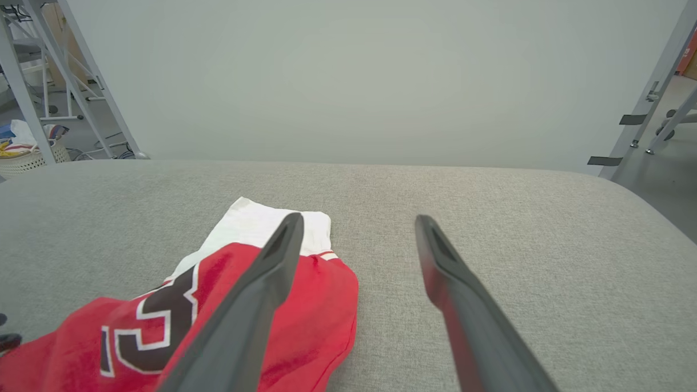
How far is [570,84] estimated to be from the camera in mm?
506

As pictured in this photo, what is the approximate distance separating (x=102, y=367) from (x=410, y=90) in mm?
577

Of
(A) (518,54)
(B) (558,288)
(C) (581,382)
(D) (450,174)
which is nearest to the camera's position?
(C) (581,382)

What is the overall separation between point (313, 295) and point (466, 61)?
1.691ft

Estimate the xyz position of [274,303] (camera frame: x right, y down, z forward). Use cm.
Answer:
(-2.1, 3.1, 8.0)

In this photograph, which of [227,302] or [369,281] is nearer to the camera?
[227,302]

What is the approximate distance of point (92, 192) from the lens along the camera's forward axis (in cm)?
39.6

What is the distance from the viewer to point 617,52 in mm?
463

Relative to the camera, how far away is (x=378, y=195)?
363 millimetres

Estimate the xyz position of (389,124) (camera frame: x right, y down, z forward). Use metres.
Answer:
(0.090, -0.157, 0.611)

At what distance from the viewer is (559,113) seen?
53.9cm

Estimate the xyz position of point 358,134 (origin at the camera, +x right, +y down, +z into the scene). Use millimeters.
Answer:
(24, -141, 637)

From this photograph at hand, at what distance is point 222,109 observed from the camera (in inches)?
26.08

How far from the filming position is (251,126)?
26.55 inches

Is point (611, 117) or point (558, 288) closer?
point (558, 288)

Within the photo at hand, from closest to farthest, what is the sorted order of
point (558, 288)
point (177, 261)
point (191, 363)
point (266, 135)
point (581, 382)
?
point (191, 363)
point (581, 382)
point (558, 288)
point (177, 261)
point (266, 135)

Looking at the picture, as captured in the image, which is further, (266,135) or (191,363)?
(266,135)

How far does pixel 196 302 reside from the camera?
0.530 ft

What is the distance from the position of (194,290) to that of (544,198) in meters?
0.396

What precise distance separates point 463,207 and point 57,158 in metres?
1.565

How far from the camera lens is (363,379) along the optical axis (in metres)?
0.191

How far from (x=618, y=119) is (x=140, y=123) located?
1104 mm

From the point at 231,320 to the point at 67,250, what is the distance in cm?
36.8
